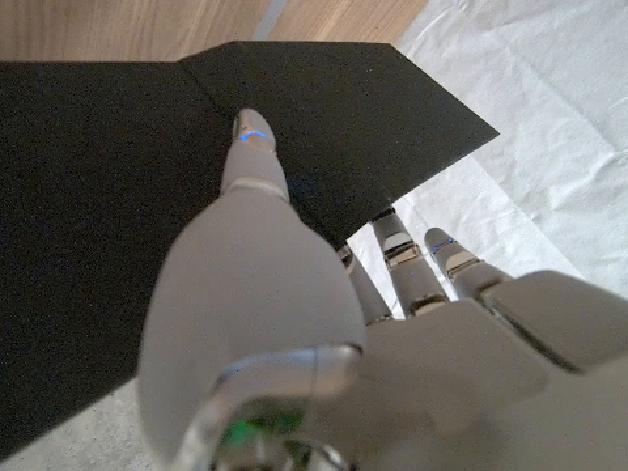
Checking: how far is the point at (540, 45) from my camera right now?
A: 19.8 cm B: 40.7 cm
B: 40.7 cm
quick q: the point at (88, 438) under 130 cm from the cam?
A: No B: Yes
B: Yes
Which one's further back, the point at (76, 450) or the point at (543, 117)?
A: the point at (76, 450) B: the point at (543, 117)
A: the point at (76, 450)
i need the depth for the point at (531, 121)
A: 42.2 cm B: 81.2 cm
A: 42.2 cm
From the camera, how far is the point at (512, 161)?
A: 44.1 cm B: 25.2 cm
A: 44.1 cm
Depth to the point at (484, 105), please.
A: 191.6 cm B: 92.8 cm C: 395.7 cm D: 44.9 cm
D: 44.9 cm
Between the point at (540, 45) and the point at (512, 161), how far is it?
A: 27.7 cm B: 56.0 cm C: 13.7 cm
C: 13.7 cm
